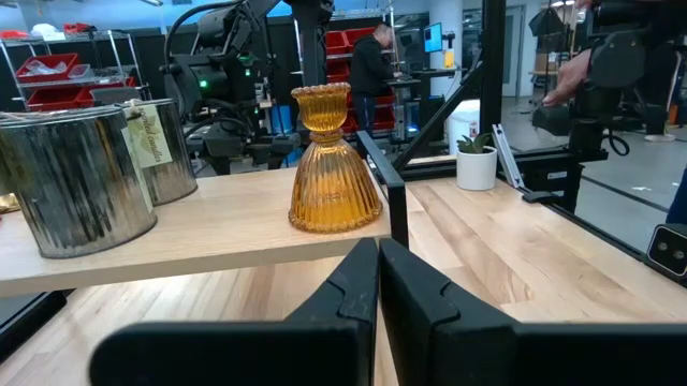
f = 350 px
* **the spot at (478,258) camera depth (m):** 0.45
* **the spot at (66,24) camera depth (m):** 3.00
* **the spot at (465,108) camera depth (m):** 0.78
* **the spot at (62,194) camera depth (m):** 0.22
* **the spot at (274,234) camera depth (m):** 0.23
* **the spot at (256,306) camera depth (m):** 0.42
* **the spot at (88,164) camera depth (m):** 0.22
